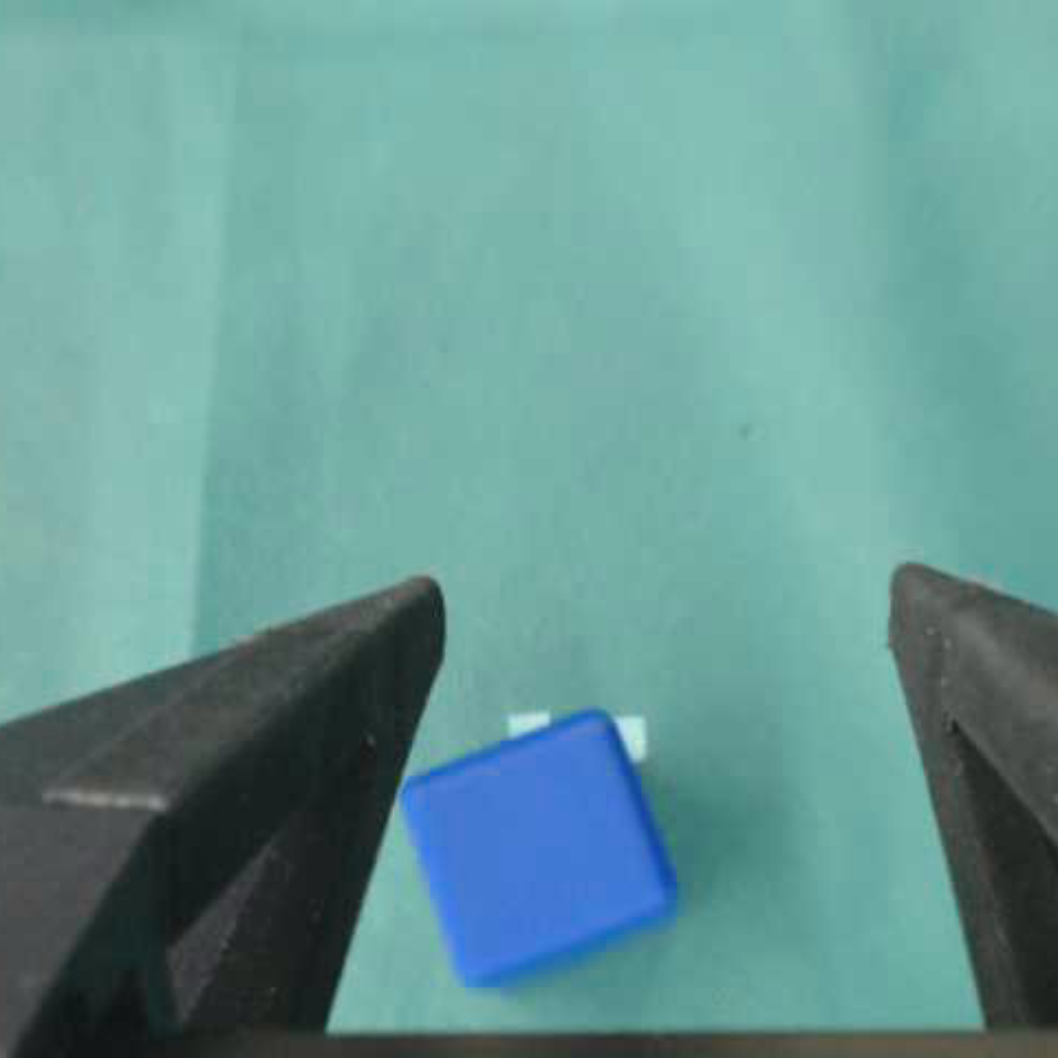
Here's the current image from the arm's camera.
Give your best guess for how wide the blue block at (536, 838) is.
39 mm
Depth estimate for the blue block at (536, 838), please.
247 mm
